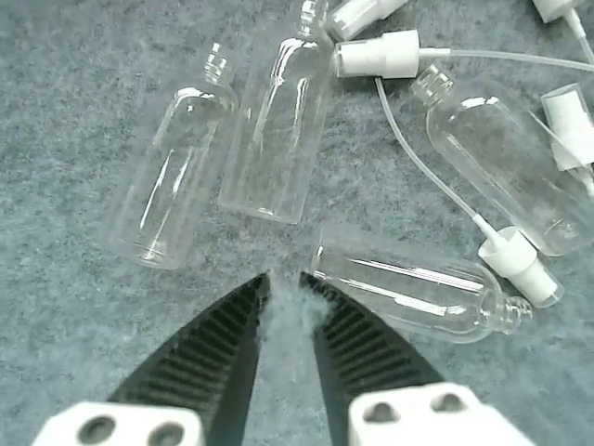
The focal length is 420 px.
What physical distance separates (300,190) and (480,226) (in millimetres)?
97

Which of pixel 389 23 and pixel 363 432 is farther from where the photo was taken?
pixel 389 23

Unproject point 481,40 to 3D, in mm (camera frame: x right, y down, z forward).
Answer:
(100, -100, 229)

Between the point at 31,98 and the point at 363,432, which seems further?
the point at 31,98

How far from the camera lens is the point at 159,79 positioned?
0.234m

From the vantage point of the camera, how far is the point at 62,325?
0.772ft

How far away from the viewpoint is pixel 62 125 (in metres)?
0.235

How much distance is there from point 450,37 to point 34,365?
29.4 centimetres

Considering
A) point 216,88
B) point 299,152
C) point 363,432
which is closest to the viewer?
point 363,432

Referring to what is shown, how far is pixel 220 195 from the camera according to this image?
0.232 meters

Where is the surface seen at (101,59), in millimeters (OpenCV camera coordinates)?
(-109, -92, 235)

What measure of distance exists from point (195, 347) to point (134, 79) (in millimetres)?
186

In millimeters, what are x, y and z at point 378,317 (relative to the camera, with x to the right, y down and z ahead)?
(22, 25, 114)

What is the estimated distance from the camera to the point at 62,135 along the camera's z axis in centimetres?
23.5

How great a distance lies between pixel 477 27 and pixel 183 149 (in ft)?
0.572

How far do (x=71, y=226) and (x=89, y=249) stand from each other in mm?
17

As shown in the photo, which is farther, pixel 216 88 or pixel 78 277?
pixel 78 277

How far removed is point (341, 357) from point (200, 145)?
6.50 inches

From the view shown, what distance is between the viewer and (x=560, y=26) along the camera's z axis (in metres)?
0.227

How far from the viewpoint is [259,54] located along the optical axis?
23.2 cm

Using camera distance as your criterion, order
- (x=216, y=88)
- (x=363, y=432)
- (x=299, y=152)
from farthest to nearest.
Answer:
(x=299, y=152), (x=216, y=88), (x=363, y=432)

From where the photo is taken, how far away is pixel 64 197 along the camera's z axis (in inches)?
9.25

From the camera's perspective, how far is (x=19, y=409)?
237 mm
